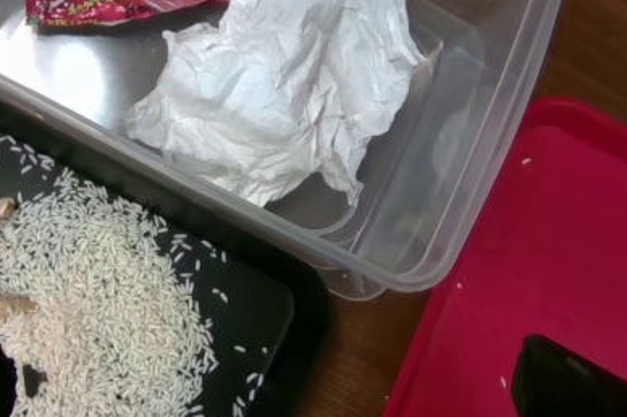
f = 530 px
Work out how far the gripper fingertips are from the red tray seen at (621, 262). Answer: 31.5 centimeters
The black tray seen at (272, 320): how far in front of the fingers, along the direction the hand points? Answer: 15.2 centimeters
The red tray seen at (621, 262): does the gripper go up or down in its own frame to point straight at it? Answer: Down
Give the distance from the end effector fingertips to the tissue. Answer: 18.6 centimeters
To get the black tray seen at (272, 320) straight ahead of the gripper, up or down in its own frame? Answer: Down
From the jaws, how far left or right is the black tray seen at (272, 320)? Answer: Right: 0.5 centimeters
